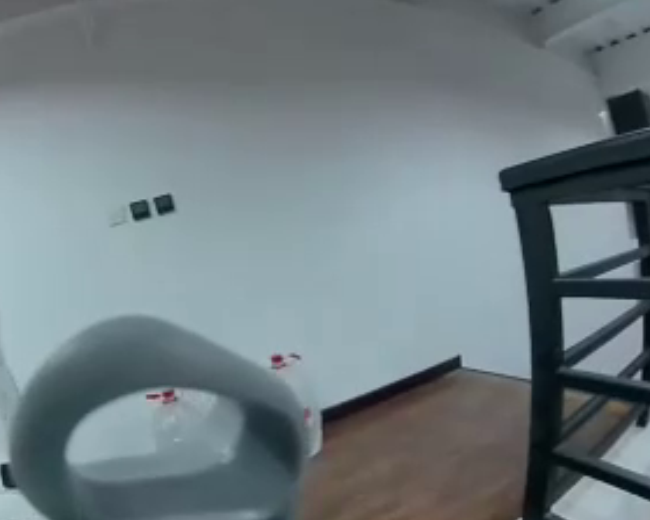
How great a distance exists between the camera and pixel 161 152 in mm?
1631

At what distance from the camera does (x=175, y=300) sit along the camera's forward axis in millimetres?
1574

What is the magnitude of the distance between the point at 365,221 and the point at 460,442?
4.133 feet

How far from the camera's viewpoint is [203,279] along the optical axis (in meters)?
1.650

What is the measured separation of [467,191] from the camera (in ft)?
8.362

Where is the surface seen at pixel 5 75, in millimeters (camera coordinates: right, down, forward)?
(-1438, -1057, 1295)

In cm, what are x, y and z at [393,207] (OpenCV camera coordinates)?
(40.6, -31.3, 222.4)

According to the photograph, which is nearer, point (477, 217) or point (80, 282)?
point (80, 282)

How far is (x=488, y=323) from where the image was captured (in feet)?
8.423

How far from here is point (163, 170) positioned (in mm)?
1627

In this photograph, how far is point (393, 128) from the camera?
2.291 m

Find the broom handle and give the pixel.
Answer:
(161, 463)

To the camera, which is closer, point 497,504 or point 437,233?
point 497,504

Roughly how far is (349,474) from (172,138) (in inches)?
69.74

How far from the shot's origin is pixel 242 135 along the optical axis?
6.006 feet

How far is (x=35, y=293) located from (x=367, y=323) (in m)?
1.758

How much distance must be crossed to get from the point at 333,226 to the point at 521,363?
1.970 metres

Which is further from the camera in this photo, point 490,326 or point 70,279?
point 490,326
